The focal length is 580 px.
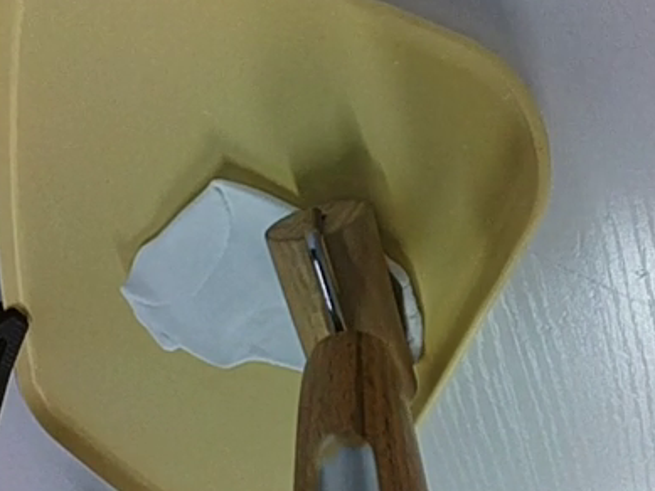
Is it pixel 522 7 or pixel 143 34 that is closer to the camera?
pixel 522 7

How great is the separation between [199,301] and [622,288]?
14.4cm

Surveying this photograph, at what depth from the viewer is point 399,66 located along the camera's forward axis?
14.2cm

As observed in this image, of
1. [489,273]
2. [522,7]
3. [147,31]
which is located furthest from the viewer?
[147,31]

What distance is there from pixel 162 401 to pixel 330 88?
177 mm

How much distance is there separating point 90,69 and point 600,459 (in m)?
0.220

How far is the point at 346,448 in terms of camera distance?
9.2cm

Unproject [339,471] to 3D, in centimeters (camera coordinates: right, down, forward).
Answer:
(0.1, 3.5, 8.6)

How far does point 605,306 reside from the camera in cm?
14.3

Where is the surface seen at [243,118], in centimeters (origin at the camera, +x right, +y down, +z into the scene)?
(-2.5, -3.8, 17.0)

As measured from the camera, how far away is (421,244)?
0.527 ft

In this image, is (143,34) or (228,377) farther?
(228,377)

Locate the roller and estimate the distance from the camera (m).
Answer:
(344,281), 0.137 m

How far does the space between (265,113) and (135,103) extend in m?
0.054

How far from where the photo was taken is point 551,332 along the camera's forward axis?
154mm

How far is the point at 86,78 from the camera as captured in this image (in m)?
0.194

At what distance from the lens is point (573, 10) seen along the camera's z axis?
116 mm

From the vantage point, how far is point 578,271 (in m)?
0.143
